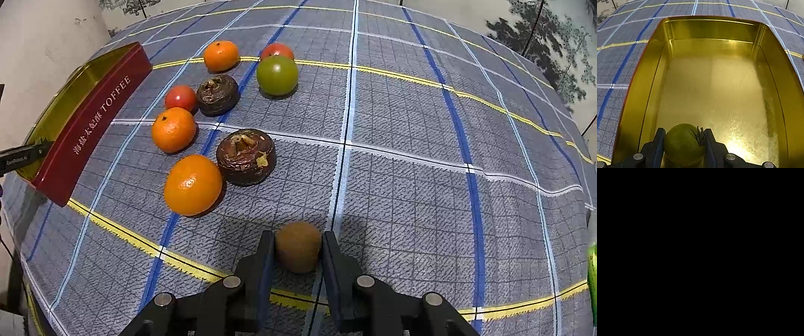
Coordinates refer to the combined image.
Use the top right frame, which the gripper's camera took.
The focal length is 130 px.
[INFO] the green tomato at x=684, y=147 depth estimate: 9.1 cm
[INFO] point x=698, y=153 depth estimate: 9.3 cm
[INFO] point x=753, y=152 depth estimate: 11.9 cm
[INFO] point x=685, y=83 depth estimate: 16.9 cm
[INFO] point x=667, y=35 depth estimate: 20.4 cm
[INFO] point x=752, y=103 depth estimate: 15.4 cm
